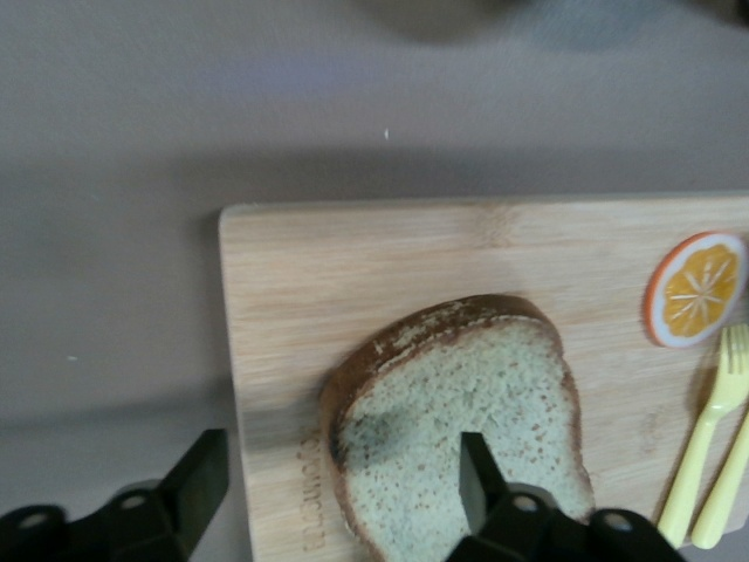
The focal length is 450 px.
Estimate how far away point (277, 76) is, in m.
0.146
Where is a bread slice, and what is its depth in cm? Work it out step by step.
Location: (474, 363)
Edge pixels: (328, 463), (576, 393)
Size in the image = sqrt((576 - 328)^2 + (463 - 393)^2) = 258 px
Physical size: about 10.8 cm
Depth = focal length * physical size / size in the image = 450 * 10.8 / 258 = 18.8 cm
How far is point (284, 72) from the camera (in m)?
0.146
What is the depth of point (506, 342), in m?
0.171
